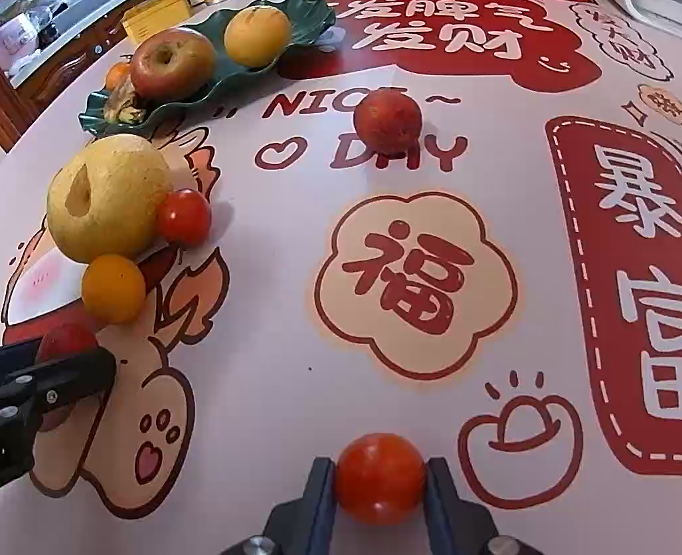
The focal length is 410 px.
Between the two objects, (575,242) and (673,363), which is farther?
(575,242)

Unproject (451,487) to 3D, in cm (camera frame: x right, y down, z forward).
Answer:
(2.9, 5.4, 9.3)

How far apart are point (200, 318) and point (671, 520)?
20.6cm

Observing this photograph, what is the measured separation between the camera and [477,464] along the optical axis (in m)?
0.117

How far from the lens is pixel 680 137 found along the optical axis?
7.85 inches

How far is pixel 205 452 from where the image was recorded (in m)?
0.136

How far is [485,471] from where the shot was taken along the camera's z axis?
115 millimetres

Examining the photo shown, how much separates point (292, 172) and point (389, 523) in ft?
0.575

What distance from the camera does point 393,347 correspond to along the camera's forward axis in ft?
0.480

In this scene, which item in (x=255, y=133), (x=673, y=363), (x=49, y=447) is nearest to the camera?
(x=673, y=363)

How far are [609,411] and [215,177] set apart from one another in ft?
0.748

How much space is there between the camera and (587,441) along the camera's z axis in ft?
0.369

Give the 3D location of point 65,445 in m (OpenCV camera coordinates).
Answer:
(-0.134, 0.070, 0.149)

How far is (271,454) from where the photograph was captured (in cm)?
13.1

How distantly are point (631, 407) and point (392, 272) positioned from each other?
0.357ft

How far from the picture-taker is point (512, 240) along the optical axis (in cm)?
16.5

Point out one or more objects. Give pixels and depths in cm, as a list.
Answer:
- orange-red tomato (381,478): 9.9 cm
